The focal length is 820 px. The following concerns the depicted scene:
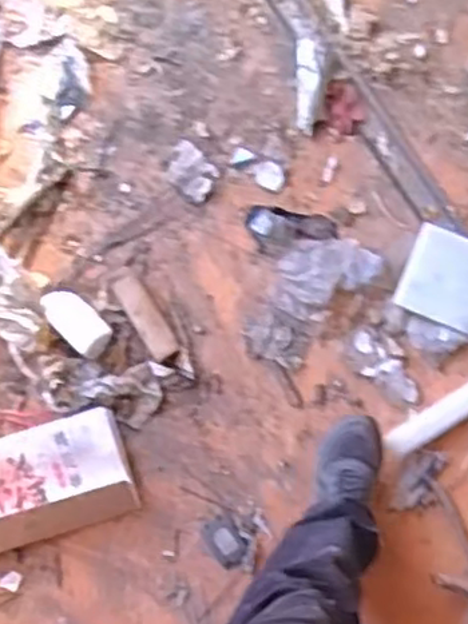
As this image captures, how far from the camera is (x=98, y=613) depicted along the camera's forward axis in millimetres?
1340

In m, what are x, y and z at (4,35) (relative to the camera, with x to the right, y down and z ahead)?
(-0.400, -0.482, 1.566)

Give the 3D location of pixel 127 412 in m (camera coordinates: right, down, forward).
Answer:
(-0.176, 0.170, 1.379)

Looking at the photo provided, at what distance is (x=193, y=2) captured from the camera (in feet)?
5.011

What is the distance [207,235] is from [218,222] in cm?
2.9

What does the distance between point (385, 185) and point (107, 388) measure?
0.578m

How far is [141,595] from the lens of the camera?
4.359 ft

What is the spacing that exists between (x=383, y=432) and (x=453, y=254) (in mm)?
307

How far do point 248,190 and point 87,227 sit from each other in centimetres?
28.3

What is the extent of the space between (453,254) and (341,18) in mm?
465

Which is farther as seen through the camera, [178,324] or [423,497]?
[178,324]

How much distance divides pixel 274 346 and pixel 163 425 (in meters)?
0.229

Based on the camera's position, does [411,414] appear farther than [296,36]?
No

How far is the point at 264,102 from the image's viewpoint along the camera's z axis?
1.459 m

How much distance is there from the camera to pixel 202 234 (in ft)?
4.724

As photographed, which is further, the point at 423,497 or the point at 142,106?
the point at 142,106

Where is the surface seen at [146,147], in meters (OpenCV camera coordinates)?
(-0.148, -0.279, 1.486)

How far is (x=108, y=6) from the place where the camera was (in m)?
1.541

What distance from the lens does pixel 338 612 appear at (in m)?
0.849

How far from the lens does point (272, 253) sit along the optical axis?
139.8 centimetres

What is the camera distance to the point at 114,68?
4.954 ft
